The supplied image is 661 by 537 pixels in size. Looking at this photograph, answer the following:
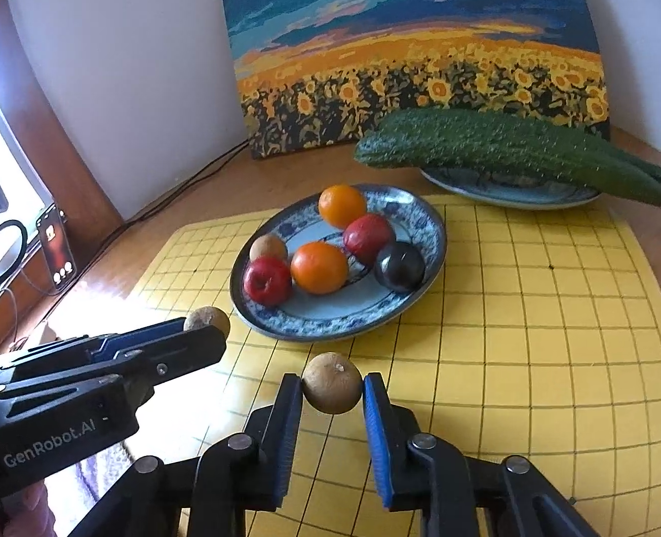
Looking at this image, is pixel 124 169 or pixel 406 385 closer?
pixel 406 385

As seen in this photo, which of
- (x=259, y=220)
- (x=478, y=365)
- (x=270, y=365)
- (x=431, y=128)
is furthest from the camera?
(x=259, y=220)

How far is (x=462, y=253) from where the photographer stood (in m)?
0.190

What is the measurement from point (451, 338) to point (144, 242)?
407 millimetres

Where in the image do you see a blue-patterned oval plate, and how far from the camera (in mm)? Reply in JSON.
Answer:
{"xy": [415, 297], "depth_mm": 156}

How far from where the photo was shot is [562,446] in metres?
0.091

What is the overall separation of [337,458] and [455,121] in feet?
0.838

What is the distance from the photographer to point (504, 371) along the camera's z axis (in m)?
0.128

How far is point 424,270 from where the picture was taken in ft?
0.525

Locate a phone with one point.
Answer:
(57, 256)

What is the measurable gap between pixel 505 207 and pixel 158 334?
0.808ft

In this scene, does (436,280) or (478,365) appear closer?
(478,365)

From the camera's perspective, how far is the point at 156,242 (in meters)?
0.366

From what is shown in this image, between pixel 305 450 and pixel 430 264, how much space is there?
12.3 cm

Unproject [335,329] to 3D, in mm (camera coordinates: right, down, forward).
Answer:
(2, 32, 166)

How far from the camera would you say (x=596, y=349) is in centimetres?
11.4

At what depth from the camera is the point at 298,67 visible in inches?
13.93

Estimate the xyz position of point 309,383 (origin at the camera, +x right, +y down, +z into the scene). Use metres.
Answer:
(-0.008, 0.043, 0.113)

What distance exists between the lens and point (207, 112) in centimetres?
46.8
